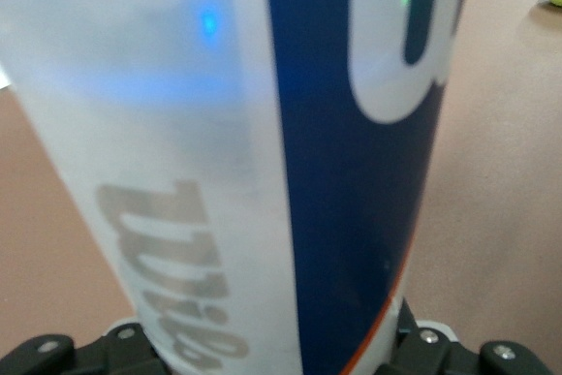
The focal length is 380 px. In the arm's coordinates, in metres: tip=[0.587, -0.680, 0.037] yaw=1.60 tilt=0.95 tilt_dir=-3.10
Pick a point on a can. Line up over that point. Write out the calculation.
Can: at (229, 90)
Spot straight below the gripper: (295, 349)
Gap right in the image ~ 0.001 m
Gap up in the image ~ -0.033 m (measured parallel to the ground, though from here the point appears above the landing spot)
Image right, in the arm's axes = (cos(yaw), sin(yaw)) = (cos(1.60), sin(1.60)) = (-0.029, 1.000)
Image up, in the arm's axes = (-sin(yaw), cos(yaw)) = (-1.000, -0.029)
Move = gap right * image right + gap up * image up = 0.001 * (-0.029, 1.000) + (-0.033) * (-1.000, -0.029) = (0.033, 0.002) m
Target = tip + move = (0.587, -0.680) + (0.033, 0.002) = (0.620, -0.678) m
Distance to move = sqrt(0.033**2 + 0.002**2) = 0.033 m
Lined up before moving (within 0.02 m)? 0.033 >= 0.02, so no
